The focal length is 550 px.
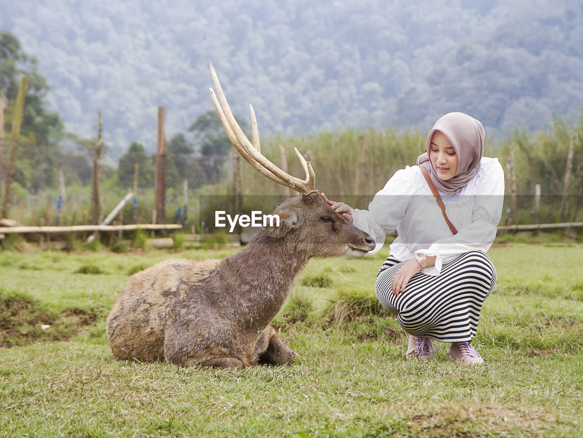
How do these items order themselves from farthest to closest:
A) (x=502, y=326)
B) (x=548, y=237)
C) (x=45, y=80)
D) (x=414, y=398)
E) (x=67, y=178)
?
(x=45, y=80)
(x=67, y=178)
(x=548, y=237)
(x=502, y=326)
(x=414, y=398)

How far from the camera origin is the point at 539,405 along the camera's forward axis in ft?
8.98

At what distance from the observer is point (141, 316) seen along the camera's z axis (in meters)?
4.26

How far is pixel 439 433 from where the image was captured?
2.42m

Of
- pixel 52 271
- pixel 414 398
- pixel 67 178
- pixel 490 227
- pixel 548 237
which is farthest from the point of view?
pixel 67 178

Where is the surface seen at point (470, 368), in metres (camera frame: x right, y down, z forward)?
(1.17, 0.97, 3.56)

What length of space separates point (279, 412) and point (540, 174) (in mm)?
18913

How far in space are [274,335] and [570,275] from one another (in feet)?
19.3

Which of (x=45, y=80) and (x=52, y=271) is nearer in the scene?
(x=52, y=271)

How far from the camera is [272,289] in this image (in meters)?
4.12

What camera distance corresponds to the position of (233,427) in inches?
108

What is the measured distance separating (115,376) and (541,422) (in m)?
2.59

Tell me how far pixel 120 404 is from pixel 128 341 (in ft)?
3.75

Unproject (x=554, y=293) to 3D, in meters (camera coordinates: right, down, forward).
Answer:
(3.34, 0.94, 6.93)

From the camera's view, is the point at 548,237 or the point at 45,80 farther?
the point at 45,80

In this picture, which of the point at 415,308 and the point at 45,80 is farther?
the point at 45,80

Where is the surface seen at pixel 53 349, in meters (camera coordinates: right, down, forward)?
(-2.23, 1.22, 5.17)

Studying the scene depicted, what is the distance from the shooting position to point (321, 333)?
217 inches

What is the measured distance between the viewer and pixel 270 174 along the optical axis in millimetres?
4186

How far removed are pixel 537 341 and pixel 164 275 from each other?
333 centimetres

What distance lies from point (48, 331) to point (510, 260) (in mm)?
8280

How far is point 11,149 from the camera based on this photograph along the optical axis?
13251 mm

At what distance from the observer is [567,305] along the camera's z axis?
5.98 m
